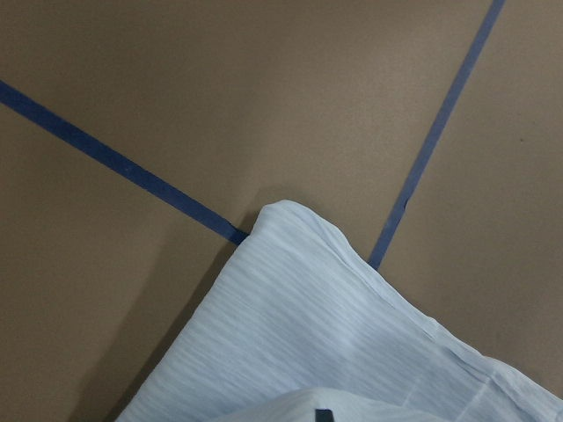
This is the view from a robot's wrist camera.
sensor-to-spot at (404, 264) distance: 28.4 cm
viewer distance to the spot at (58, 384): 21.5 cm
the spot at (409, 66) minus the spot at (77, 402) depth: 7.5 cm
the spot at (542, 328) vs the spot at (127, 236) farther: the spot at (542, 328)
depth of the spot at (168, 352): 23.0 cm
